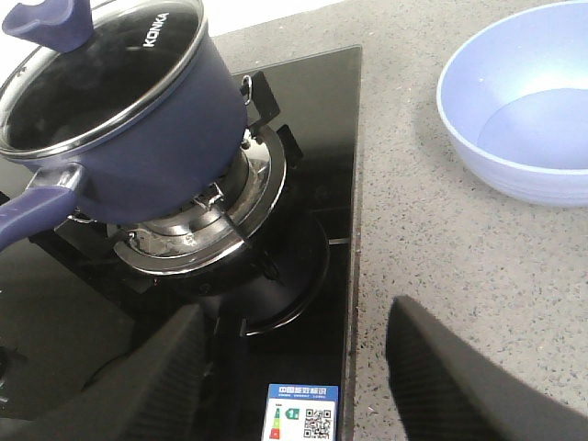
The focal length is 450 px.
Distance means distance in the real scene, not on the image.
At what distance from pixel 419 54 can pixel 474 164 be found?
0.209m

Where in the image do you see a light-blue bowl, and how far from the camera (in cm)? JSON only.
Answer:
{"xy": [520, 102], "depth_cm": 33.9}

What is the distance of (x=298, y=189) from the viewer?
381 mm

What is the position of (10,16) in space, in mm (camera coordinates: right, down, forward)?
(-175, -119, 276)

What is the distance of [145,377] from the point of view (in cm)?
7.9

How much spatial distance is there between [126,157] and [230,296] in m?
0.128

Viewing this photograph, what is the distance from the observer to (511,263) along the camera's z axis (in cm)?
28.7

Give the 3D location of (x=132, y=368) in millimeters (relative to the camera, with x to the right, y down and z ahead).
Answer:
(-30, 29, 82)

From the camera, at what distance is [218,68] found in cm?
30.9

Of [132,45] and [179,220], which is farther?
[179,220]

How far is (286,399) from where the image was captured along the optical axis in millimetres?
280

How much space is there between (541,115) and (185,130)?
25.3 cm

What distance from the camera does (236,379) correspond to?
11.75 inches

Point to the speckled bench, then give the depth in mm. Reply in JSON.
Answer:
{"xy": [442, 239], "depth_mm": 314}

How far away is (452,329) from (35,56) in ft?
1.109

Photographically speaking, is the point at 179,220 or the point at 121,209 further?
the point at 179,220

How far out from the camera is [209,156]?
1.021 feet

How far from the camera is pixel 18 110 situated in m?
0.296

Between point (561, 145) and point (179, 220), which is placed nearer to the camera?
point (561, 145)
